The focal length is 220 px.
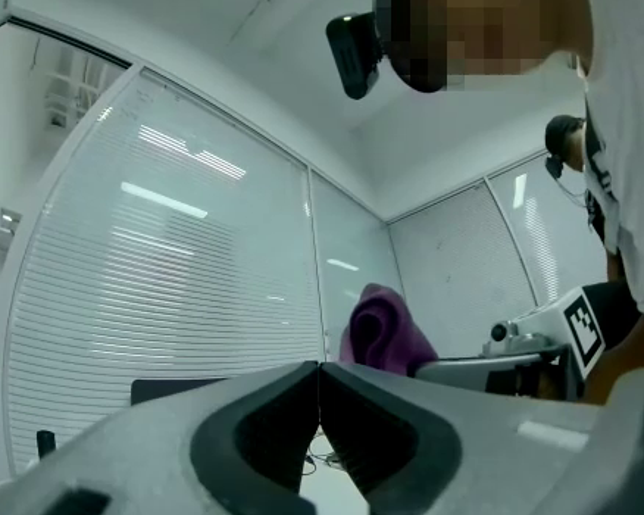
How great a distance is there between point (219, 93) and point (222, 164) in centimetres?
57.4

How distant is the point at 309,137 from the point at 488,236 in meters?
1.82

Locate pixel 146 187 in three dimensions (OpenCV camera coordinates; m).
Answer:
(-0.661, -0.265, 0.685)

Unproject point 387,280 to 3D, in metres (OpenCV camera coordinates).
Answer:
(0.599, 0.209, 1.986)

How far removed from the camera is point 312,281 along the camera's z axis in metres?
1.24

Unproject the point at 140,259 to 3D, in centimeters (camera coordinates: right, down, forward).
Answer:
(-60.1, 0.7, 61.3)

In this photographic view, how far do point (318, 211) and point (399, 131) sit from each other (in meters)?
1.90

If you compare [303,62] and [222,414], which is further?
[303,62]

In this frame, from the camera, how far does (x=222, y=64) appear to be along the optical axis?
1214 millimetres

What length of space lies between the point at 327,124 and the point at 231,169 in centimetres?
159.9

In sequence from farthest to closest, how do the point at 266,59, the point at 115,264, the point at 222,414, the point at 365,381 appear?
the point at 266,59, the point at 115,264, the point at 365,381, the point at 222,414

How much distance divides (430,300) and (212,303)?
1884 millimetres

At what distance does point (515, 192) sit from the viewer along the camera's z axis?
162.4 centimetres

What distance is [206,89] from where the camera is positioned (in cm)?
104.0

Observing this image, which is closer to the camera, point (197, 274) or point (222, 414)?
point (222, 414)

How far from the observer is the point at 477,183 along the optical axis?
6.097 feet

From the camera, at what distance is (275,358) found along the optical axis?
2.915 ft

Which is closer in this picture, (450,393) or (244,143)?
(450,393)

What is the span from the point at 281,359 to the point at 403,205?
204.8cm

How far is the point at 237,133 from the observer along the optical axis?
1162mm

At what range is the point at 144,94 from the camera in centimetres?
74.0

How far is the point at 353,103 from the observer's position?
248.5 centimetres

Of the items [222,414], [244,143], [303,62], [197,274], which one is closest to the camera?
[222,414]
